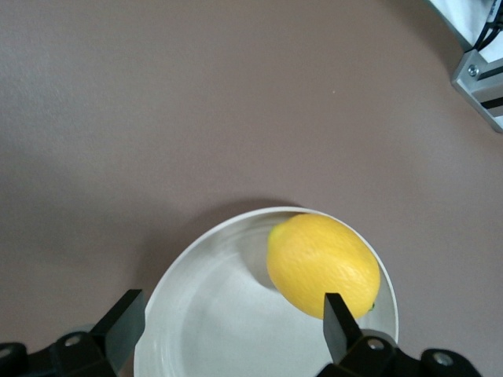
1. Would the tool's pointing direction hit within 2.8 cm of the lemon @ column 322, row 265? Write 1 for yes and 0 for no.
0
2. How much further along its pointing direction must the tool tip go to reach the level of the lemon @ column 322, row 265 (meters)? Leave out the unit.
0.018
